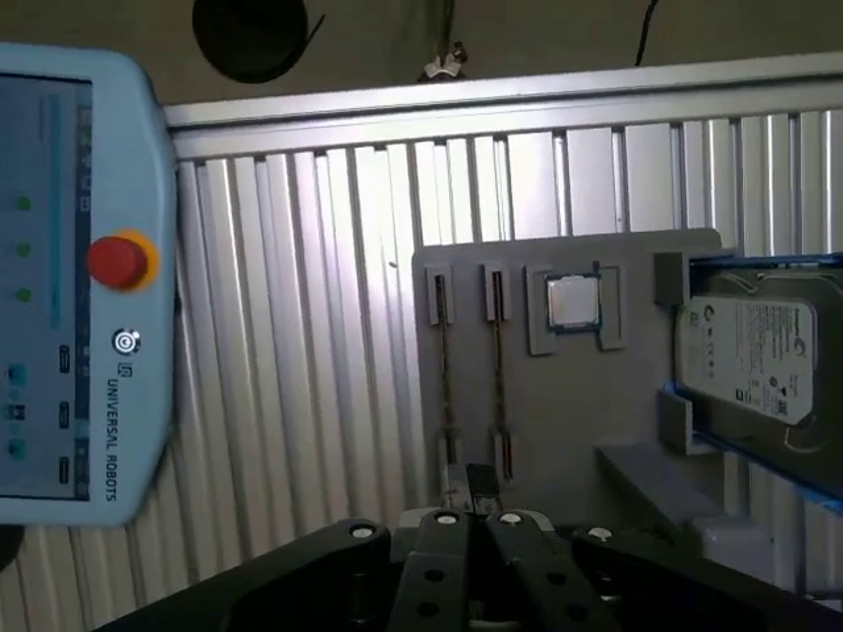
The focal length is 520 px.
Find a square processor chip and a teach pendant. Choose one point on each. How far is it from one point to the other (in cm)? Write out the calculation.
Square processor chip: pixel (572, 302), depth ≈ 33.4 cm
Teach pendant: pixel (66, 265), depth ≈ 31.5 cm
Gap in the image plane ≈ 31.5 cm
Depth gap = 33.4 - 31.5 = 1.9 cm
Straight-line distance = √(gap in the image plane² + depth gap²) = √(31.5² + 1.9²) = 31.6 cm
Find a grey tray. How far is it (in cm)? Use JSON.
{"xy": [580, 420], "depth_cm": 35.3}
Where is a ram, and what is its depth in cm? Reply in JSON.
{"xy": [499, 383], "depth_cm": 34.8}
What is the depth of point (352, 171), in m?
0.344
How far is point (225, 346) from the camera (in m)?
0.352
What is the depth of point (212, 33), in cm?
111.8
